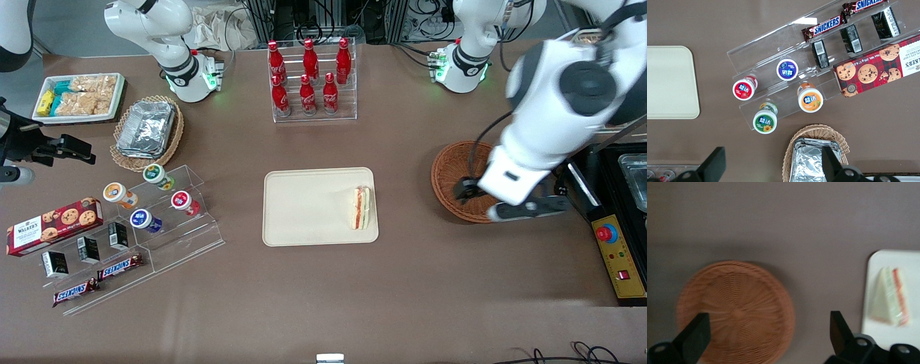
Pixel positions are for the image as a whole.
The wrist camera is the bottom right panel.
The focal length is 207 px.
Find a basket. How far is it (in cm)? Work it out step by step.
Location: (740, 311)
Opposite edges: (676, 315), (794, 315)
Apparent span = 794 - 676 = 118 px
True span: about 29.1 cm
Distance from the camera = focal length * true span / apparent span = 207 * 29.1 / 118 = 51.0 cm
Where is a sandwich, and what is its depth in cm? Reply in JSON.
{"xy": [889, 297], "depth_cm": 53.9}
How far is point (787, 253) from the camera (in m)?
0.537
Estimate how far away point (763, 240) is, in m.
0.534
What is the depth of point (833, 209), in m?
0.523
